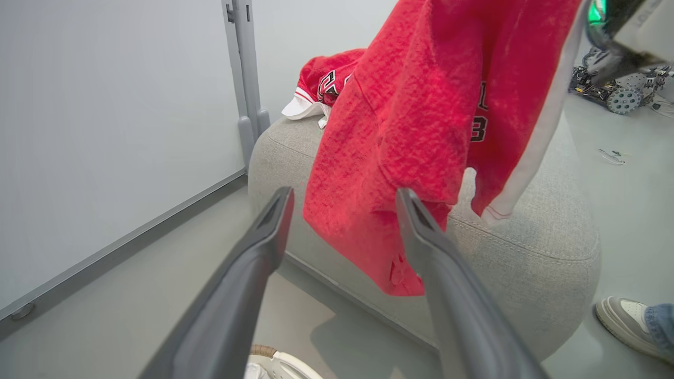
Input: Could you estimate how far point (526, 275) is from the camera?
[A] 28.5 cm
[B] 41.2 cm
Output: A
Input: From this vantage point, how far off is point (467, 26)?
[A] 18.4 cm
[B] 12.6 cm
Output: B
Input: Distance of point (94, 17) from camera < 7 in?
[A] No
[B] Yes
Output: A
